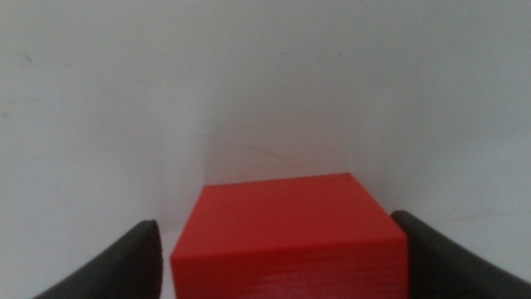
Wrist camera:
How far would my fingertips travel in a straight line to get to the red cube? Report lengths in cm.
3.1 centimetres
